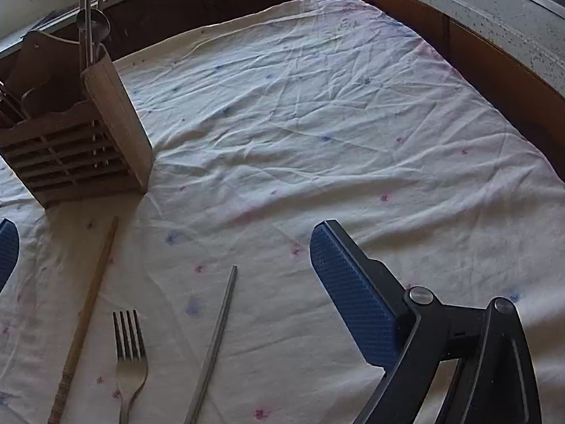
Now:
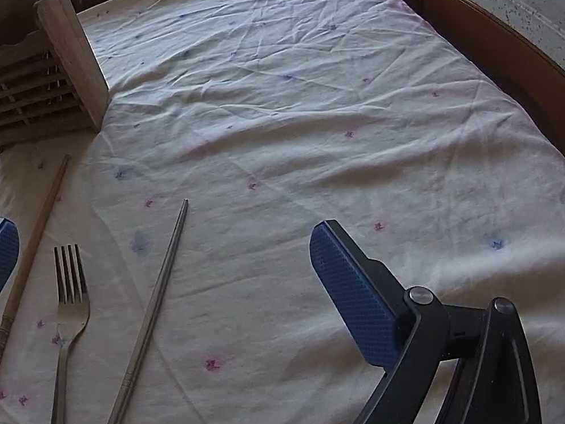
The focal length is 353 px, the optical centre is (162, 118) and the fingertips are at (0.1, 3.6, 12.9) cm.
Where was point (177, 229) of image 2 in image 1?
[228, 293]
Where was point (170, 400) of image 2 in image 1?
out of view
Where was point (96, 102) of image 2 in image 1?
[141, 164]
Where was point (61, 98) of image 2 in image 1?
[108, 162]
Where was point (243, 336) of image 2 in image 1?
[288, 389]
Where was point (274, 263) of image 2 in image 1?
[316, 324]
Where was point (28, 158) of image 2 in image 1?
[76, 217]
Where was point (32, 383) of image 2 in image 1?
out of view
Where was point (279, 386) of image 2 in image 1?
out of view
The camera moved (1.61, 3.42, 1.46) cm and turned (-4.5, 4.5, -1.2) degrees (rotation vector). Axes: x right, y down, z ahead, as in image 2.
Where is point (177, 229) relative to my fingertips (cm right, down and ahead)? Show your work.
Match in image 1: (228, 293)
Lens distortion: too large to triangulate
Estimated depth ≈ 22.1 cm
Right of the camera ≈ 1.0 cm
Down from the camera ≈ 7.2 cm
Offset = (right, down, depth) - fingertips = (1.0, 7.2, 22.1) - (0.1, 3.6, 12.9) = (0.9, 3.6, 9.2) cm
Between the fingers? no
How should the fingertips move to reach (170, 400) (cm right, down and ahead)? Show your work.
Match in image 1: out of view, so can't triangulate
Estimated depth ≈ 13.3 cm
Right of the camera ≈ 0.4 cm
Down from the camera ≈ 13.9 cm
Offset = (right, down, depth) - fingertips = (0.4, 13.9, 13.3) - (0.1, 3.6, 12.9) = (0.3, 10.3, 0.4) cm
Between the fingers? no
